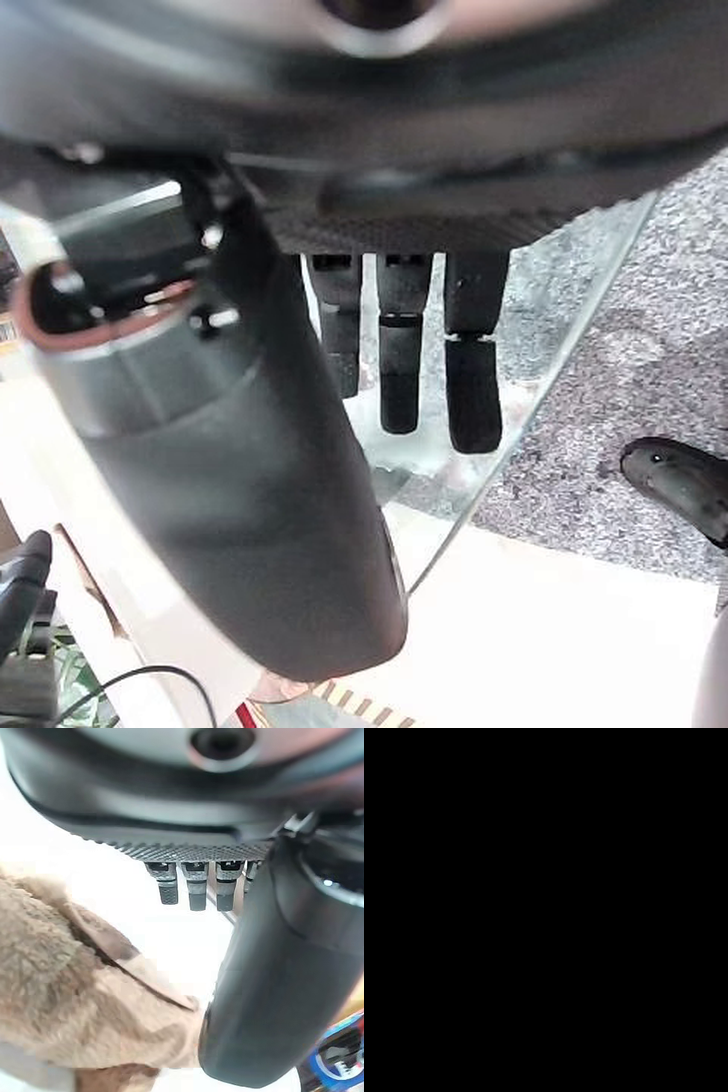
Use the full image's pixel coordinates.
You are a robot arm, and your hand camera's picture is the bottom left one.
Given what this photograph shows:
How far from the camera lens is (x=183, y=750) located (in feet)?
0.145

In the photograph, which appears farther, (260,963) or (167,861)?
(167,861)

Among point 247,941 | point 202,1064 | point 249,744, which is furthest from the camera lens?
point 202,1064

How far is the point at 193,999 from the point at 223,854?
0.318 feet

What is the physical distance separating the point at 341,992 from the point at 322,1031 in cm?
1.6

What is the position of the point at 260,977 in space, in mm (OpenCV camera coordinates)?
(22, 19, 61)

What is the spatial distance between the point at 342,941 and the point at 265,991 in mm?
24

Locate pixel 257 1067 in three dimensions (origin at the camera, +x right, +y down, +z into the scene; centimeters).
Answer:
(2.6, 5.5, 7.6)

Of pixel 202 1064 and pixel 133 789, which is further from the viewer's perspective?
pixel 202 1064

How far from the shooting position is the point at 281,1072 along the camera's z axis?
0.246ft

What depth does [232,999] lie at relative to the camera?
7.0cm

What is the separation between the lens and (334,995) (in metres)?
0.057

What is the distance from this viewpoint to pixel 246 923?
0.212 feet

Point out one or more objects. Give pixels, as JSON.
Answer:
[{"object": "cloth", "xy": [41, 977]}]

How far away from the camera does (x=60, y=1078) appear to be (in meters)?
0.119

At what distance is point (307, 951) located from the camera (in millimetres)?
53

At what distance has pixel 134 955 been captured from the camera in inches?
4.49

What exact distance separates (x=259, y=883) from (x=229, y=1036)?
51mm
